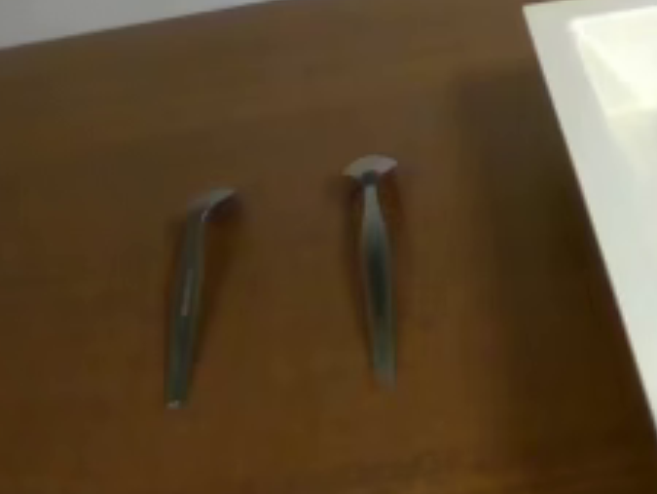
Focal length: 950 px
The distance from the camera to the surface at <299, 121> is 0.480 m.
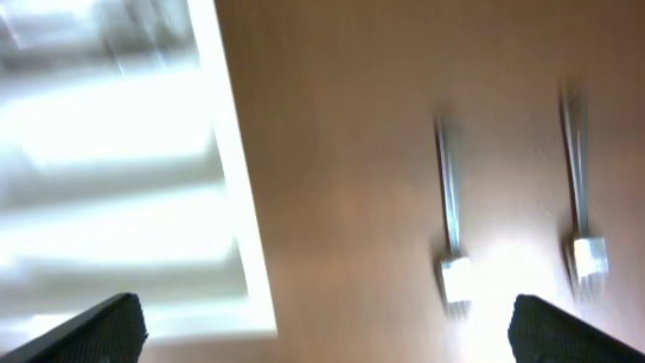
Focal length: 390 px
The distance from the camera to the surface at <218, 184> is 0.356 m.
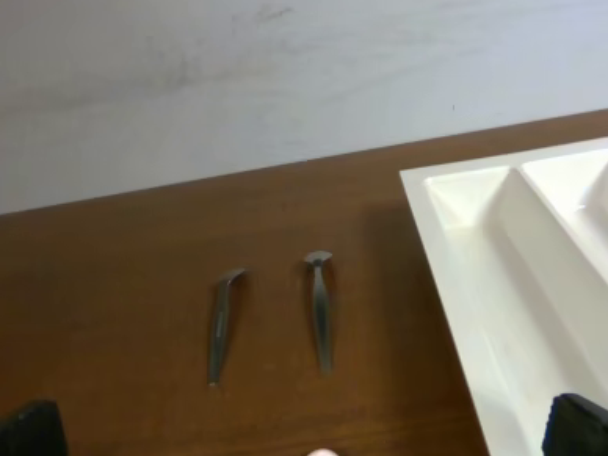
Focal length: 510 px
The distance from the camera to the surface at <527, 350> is 0.306 m.
